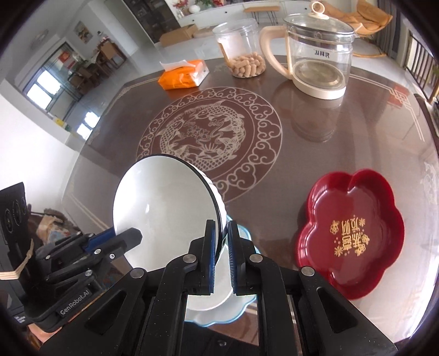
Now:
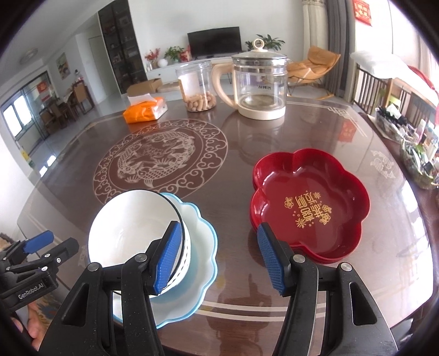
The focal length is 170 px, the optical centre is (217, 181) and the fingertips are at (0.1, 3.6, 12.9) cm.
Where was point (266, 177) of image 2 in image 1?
[320, 195]
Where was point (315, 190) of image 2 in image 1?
[362, 216]
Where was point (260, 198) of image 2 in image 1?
[309, 221]
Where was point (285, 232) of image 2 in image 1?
[322, 258]
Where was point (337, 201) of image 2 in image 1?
[377, 233]
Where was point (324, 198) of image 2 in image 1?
[367, 227]
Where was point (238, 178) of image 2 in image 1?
[291, 180]
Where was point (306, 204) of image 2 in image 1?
[349, 231]
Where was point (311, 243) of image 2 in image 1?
[340, 272]
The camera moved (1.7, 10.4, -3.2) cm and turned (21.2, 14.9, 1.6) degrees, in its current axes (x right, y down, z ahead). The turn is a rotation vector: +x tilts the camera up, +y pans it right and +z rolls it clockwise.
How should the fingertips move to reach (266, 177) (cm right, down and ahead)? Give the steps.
Match in image 1: (320, 195)
Lens distortion: large, but it mostly cancels out here
Without the rotation = (320, 195) rotated by (-21.2, -14.9, -1.6) degrees = (274, 256)
Disparity in y = 256 - 177 = 79 px
Pixels from centre = 256 - 181 = 75 px
Depth = (focal length * move down - pixels from centre * move ahead) / disparity = (170 * 10.4 - 75 * (-3.2)) / 79 = (1768 - (-240)) / 79 = 2008 / 79 = 25.4 cm
Right of the camera ≈ 7.6 cm
Down from the camera ≈ -0.6 cm
Offset = (right, down, depth) - fingertips = (7.6, -0.6, 25.4) - (0.1, 3.6, 12.9) = (7.5, -4.2, 12.5) cm
Is that point where the fingertips would close? no
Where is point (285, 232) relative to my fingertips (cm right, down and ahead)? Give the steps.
Match in image 1: (322, 258)
Lens distortion: too large to triangulate
Estimated depth ≈ 19.7 cm
Right of the camera ≈ 8.7 cm
Down from the camera ≈ 6.6 cm
Offset = (right, down, depth) - fingertips = (8.7, 6.6, 19.7) - (0.1, 3.6, 12.9) = (8.6, 3.0, 6.8) cm
Is that point where the fingertips would close? no
